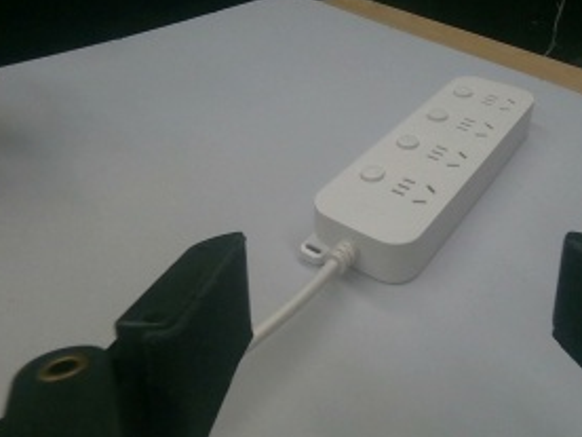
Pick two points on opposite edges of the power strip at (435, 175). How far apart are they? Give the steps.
True span ≈ 7.3 cm
Opposite edges: (386, 136), (474, 206)
Apparent span = √((474 - 386)² + (206 - 136)²) = 112 px
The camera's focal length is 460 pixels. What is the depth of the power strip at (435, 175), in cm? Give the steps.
Depth = focal length · true span / apparent span = 460 · 7.3 / 112 = 30.0 cm
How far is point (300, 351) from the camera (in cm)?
22.4
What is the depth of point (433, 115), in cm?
32.5
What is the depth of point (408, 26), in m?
0.59
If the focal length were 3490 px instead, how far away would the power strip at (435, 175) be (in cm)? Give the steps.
Depth = focal length · true span / apparent span = 3490 · 7.3 / 112 = 227.5 cm
